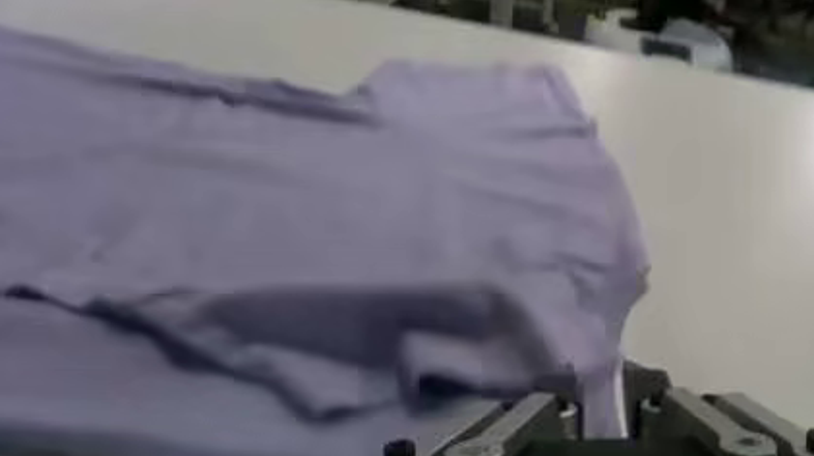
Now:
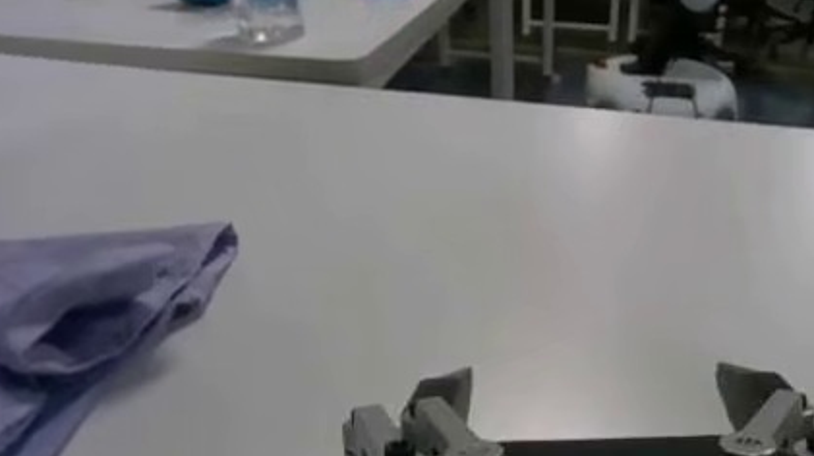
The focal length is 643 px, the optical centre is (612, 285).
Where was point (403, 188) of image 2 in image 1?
[409, 100]
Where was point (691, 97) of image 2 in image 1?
[687, 58]
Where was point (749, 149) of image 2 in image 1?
[734, 100]
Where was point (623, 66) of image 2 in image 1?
[622, 20]
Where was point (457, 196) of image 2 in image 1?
[460, 112]
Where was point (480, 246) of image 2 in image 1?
[479, 157]
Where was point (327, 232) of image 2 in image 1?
[338, 131]
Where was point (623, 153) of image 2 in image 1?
[617, 91]
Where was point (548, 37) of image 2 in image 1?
out of view
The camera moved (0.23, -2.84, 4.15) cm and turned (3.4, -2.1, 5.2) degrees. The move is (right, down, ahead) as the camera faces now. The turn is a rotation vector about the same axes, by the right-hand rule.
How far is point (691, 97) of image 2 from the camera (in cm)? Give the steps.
Same point in image 1: (687, 58)
Lens distortion: small
Corrected for the turn = (687, 58) rotated by (-3.4, 2.1, -5.2) degrees = (690, 92)
Shift in y = 92 - 97 = -5 px, too small to triangulate
Estimated depth ≈ 221.5 cm
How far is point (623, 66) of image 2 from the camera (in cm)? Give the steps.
Same point in image 1: (622, 20)
Lens distortion: small
Corrected for the turn = (622, 20) rotated by (-3.4, 2.1, -5.2) degrees = (623, 63)
Shift in y = 63 - 66 = -3 px, too small to triangulate
Estimated depth ≈ 240.2 cm
